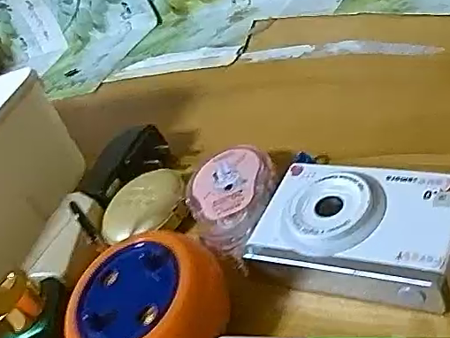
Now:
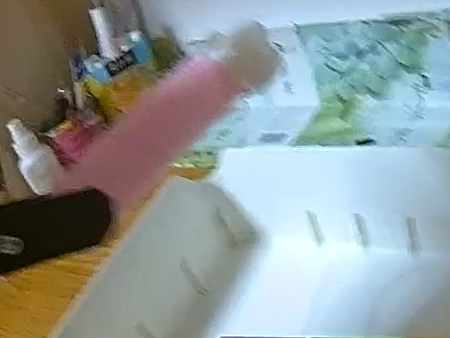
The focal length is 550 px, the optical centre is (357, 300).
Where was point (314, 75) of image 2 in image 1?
[57, 21]
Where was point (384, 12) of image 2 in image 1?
out of view
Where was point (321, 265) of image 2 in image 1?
out of view
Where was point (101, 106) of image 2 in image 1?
out of view
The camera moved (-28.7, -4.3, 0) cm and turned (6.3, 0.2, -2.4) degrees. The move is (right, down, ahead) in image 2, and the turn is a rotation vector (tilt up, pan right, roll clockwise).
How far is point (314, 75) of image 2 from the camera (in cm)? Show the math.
Same point in image 1: (57, 21)
Lens distortion: too large to triangulate
Depth by eye ≈ 52.9 cm
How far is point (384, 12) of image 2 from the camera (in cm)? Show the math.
Same point in image 1: out of view, so can't triangulate
Depth by eye ≈ 44.6 cm
